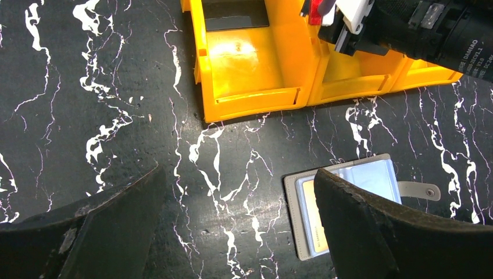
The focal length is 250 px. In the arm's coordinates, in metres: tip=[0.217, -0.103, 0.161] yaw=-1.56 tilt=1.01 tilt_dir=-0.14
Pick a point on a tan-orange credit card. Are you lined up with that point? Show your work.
Tan-orange credit card: pixel (319, 239)
Going straight down, the gripper lands at: (209, 171)
Gap right in the image ~ 0.132 m
Gap up in the image ~ -0.082 m
Image right, in the arm's axes = (cos(yaw), sin(yaw)) = (cos(-1.56), sin(-1.56)) = (0.011, -1.000)
Image up, in the arm's axes = (-sin(yaw), cos(yaw)) = (1.000, 0.011)
Move = gap right * image right + gap up * image up = 0.132 * (0.011, -1.000) + (-0.082) * (1.000, 0.011) = (-0.081, -0.133) m
Target = tip + move = (0.217, -0.103) + (-0.081, -0.133) = (0.136, -0.236) m
Length of the move = sqrt((-0.081)**2 + (-0.133)**2) = 0.156 m
Lined up (within 0.02 m)? 0.156 >= 0.02, so no
